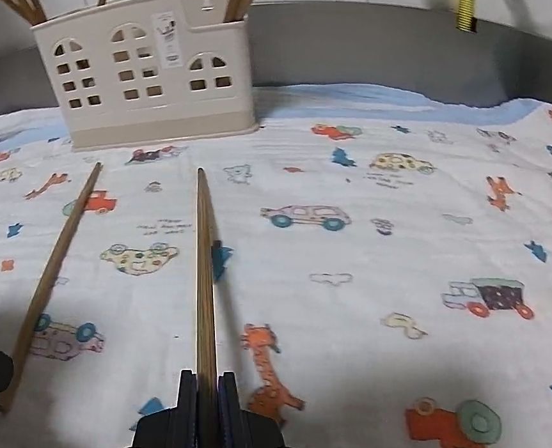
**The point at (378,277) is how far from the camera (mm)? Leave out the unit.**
208

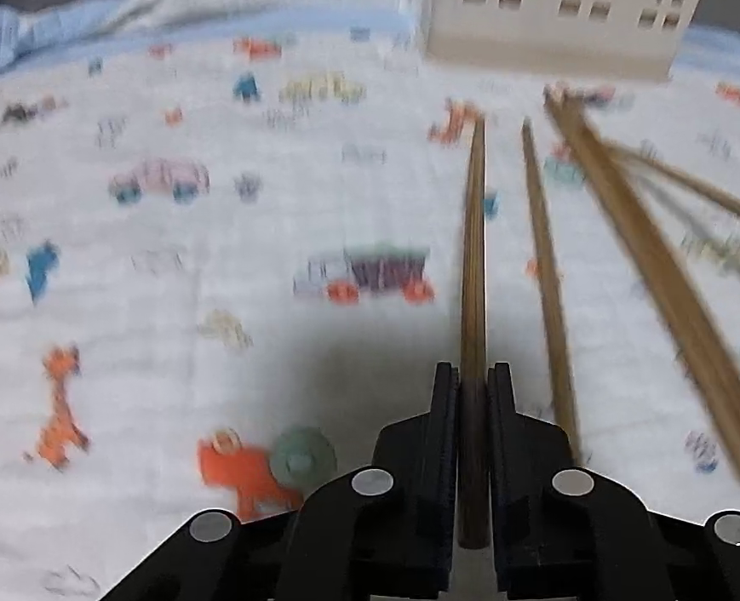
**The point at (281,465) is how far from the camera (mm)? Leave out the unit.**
161

